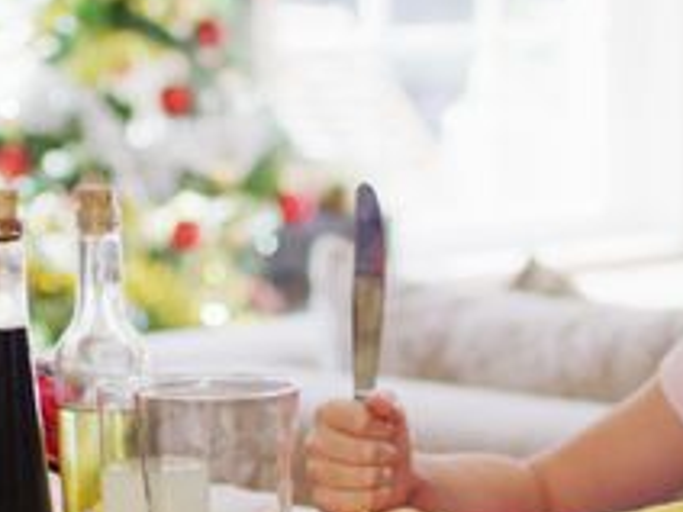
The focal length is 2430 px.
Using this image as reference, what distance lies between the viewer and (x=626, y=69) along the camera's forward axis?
6866 mm

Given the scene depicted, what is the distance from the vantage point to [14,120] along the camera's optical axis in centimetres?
510

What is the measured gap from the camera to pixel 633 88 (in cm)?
690

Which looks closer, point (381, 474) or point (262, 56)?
point (381, 474)

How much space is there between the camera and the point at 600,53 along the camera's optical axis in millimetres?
6794

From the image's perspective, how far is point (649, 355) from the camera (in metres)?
3.23

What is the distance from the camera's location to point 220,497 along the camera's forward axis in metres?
1.71

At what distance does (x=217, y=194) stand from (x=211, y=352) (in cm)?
141

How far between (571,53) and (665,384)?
4.40 meters

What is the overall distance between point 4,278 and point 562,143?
203 inches

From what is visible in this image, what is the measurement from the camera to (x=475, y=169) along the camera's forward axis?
21.8ft

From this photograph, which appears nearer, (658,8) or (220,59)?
(220,59)

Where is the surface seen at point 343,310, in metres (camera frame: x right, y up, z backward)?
(0.00, -0.08, -3.71)

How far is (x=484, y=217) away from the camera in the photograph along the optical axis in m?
6.70

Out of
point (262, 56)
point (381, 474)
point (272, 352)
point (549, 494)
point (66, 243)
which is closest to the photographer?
point (381, 474)

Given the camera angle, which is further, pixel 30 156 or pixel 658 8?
pixel 658 8

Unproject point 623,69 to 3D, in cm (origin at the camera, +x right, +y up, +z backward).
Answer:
(79, 52, -686)

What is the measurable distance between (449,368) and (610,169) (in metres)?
3.44

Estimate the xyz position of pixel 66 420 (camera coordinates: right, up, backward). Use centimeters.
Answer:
(-21, -12, -182)

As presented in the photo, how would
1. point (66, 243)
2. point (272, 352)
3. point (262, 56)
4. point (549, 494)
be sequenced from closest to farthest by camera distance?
point (549, 494) < point (272, 352) < point (66, 243) < point (262, 56)

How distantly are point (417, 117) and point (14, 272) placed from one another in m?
4.75

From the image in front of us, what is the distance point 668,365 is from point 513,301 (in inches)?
43.9

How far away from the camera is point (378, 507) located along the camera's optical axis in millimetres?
2005
